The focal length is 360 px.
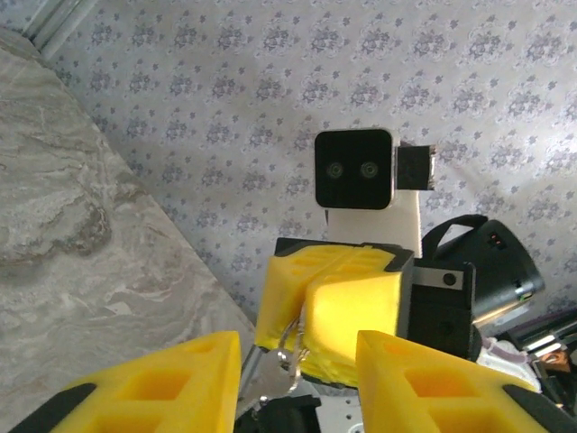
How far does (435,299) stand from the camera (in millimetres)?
172

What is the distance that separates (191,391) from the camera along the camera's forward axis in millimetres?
62

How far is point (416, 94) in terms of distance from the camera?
605 millimetres

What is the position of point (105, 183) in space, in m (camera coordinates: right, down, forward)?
(-0.314, -0.056, 0.587)

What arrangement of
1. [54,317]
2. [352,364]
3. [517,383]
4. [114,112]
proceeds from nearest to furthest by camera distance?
[517,383] < [352,364] < [54,317] < [114,112]

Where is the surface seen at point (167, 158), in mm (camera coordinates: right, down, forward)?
(-256, -119, 718)

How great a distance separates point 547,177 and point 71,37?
928mm

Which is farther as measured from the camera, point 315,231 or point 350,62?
point 315,231

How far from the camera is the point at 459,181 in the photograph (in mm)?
624

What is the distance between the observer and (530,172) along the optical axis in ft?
1.97

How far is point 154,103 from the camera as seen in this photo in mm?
696

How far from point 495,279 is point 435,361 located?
174 millimetres

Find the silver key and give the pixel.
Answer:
(269, 380)

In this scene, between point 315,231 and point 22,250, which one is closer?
point 22,250

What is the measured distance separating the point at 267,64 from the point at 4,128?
0.41m

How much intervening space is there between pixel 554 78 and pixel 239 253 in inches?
24.93

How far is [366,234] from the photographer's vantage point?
0.629ft

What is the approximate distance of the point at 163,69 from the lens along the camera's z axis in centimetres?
67.8
